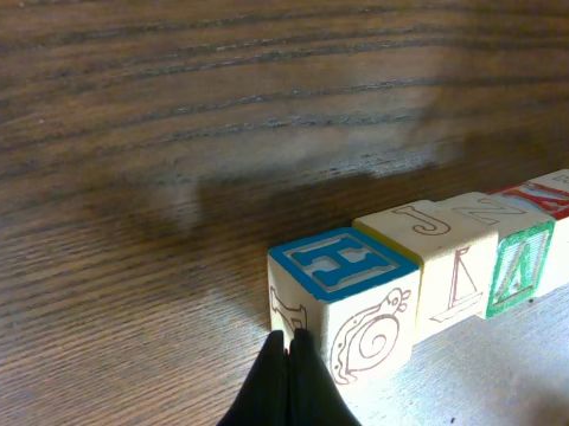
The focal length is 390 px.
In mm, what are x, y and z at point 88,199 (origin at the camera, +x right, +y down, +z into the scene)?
(-42, -3, 83)

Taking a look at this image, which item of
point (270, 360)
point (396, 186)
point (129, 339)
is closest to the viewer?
point (270, 360)

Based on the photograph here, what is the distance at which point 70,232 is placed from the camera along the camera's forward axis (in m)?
0.08

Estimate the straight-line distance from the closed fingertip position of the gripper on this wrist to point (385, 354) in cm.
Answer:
2.6

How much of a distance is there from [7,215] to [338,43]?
3.36 inches

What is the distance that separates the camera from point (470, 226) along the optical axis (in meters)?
0.11

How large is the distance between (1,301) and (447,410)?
0.671 ft

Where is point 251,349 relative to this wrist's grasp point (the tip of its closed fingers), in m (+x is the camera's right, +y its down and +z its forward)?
(-0.011, 0.009, 0.024)

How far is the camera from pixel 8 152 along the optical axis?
0.242ft

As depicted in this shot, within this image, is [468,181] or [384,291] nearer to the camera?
[384,291]

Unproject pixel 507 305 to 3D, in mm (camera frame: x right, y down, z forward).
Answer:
(74, 31, 125)

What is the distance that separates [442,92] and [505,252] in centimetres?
5.4

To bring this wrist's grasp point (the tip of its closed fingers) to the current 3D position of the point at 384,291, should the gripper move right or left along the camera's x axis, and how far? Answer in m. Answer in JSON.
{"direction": "right", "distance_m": 0.023}

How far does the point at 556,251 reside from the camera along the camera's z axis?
5.04 inches

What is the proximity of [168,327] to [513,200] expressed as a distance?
0.399 ft

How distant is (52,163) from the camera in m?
0.08

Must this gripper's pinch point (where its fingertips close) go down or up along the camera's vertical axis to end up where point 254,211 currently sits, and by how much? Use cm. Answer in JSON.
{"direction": "up", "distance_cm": 3.4}

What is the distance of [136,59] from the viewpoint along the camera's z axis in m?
0.08

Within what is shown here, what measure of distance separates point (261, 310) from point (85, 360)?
0.05 meters

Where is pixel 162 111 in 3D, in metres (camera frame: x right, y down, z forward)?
(-0.027, -0.022, 0.085)

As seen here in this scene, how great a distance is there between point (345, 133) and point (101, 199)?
66mm

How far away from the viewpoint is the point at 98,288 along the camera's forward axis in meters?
0.09

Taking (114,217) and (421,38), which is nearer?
(114,217)

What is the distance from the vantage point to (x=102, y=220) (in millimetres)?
86

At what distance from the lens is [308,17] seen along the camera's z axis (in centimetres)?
9.3

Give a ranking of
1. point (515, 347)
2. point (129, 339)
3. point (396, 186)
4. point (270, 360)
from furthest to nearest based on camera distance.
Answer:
point (515, 347)
point (396, 186)
point (129, 339)
point (270, 360)

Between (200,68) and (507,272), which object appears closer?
(200,68)
